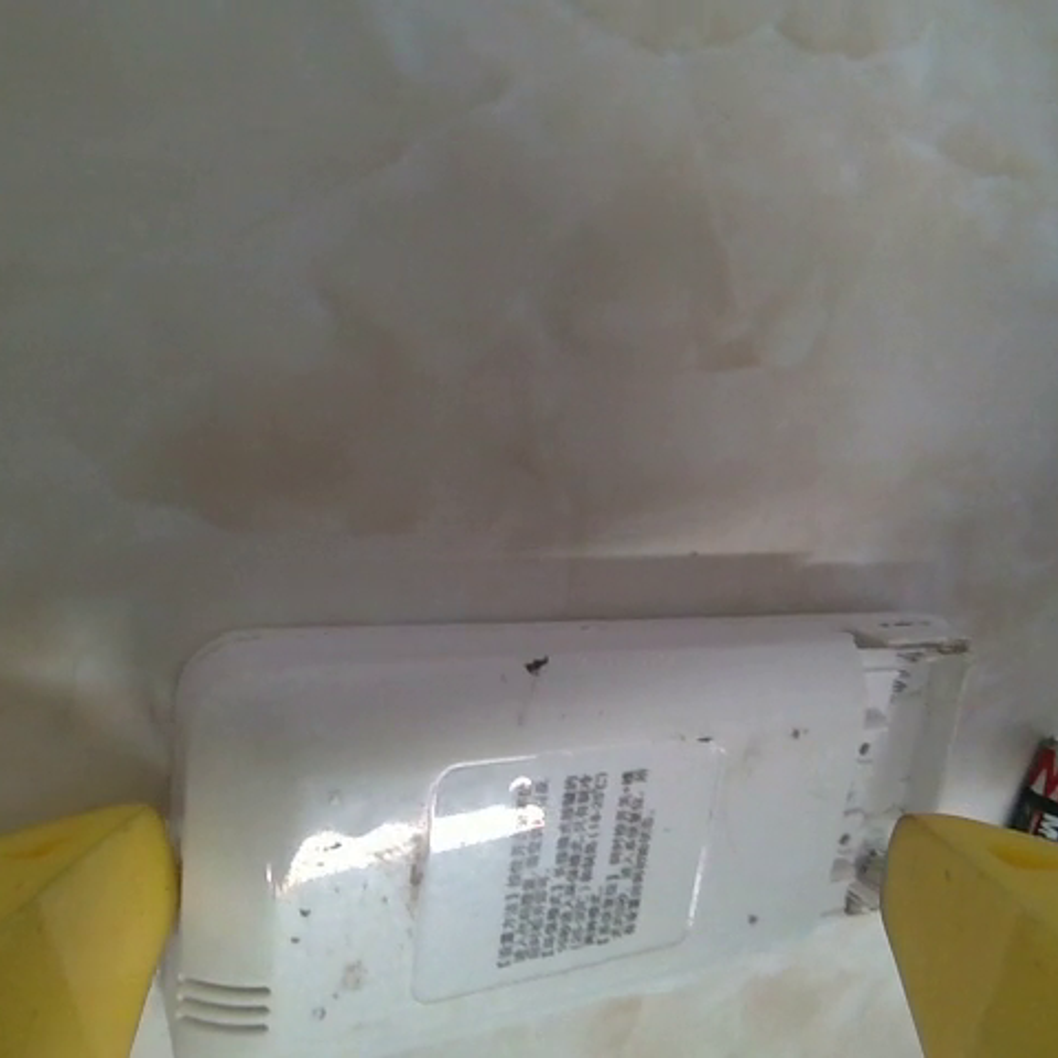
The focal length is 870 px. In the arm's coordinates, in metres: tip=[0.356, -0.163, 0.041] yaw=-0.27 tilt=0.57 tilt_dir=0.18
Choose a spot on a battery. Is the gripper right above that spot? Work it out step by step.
Battery: at (1056, 776)
Where the gripper would land: (488, 812)
Gap right in the image ≈ 0.138 m
Gap up in the image ≈ -0.035 m (measured in the arm's xy plane; from this camera angle, the point appears above the landing spot)
Image right, in the arm's axes = (cos(yaw), sin(yaw)) = (cos(-0.27), sin(-0.27)) = (0.964, -0.267)
Image up, in the arm's axes = (-sin(yaw), cos(yaw)) = (0.267, 0.964)
Move = gap right × image right + gap up × image up = 0.138 × (0.964, -0.267) + (-0.035) × (0.267, 0.964) = (0.124, -0.071) m
New position = tip + move = (0.356, -0.163) + (0.124, -0.071) = (0.480, -0.234) m
Length of the move = √(0.124² + (-0.071)²) = 0.143 m
Lined up (within 0.02 m)? 0.143 ≥ 0.02, so no
